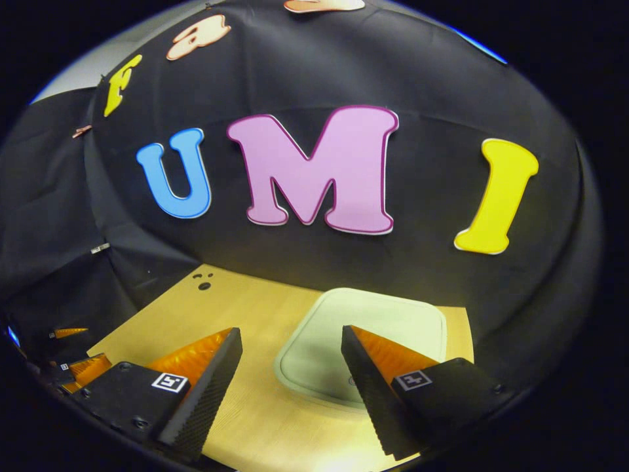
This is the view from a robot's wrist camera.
Please give distance of the spot at <389, 266> from the spot at <128, 280>. Use inches.
=> 47.5
Depth of the spot at <443, 120> from the viewer in inches?
=> 10.7
Tell which is farther away: the spot at <389, 266> or the spot at <405, 359>.
=> spot at <389, 266>
What's the spatial distance between the spot at <227, 358> and the spot at <443, 120> in inches?
=> 18.3
